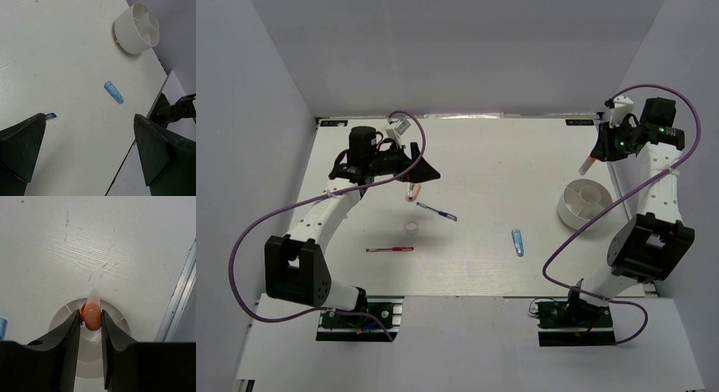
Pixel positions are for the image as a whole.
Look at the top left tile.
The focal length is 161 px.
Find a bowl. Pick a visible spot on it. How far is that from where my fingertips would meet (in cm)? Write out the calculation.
Where the fingertips would meet: at (88, 117), depth ≈ 14.9 cm
Bowl: at (136, 28), depth ≈ 47.0 cm
Ahead = object depth − fingertip depth = 47.0 − 14.9 = 32.1 cm
Right of the fingertips ≈ 12.9 cm
Down from the fingertips ≈ -22.6 cm
Distance = √(ahead² + right² + down²) = √(32.1² + 12.9² + (-22.6)²) = 41.3 cm
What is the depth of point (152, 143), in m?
0.100
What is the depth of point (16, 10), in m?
0.351
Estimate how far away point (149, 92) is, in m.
0.631
